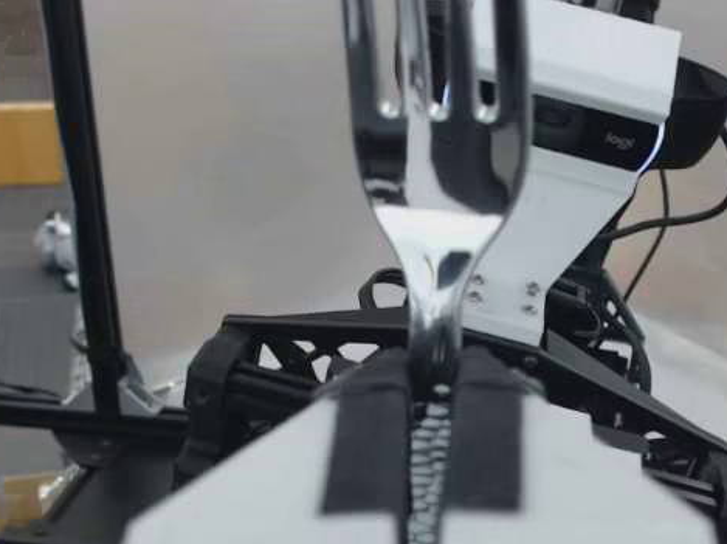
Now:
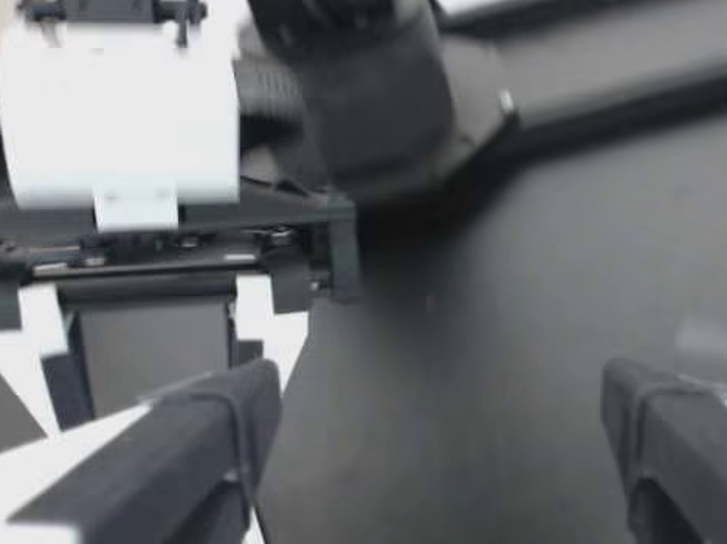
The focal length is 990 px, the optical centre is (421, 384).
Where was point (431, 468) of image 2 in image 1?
out of view
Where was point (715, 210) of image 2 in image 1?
out of view
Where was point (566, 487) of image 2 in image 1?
out of view
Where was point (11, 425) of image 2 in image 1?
out of view
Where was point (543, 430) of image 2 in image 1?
out of view
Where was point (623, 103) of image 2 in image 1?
out of view
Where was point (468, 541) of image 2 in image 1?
out of view
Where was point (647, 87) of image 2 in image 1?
out of view
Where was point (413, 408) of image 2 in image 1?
out of view
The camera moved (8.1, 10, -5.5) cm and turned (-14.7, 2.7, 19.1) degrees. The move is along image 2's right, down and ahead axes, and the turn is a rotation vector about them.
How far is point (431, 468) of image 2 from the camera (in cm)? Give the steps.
Same point in image 1: out of view, so can't triangulate
Estimated depth ≈ 46.7 cm
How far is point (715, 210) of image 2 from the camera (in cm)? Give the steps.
Same point in image 1: out of view, so can't triangulate
Estimated depth ≈ 55.9 cm
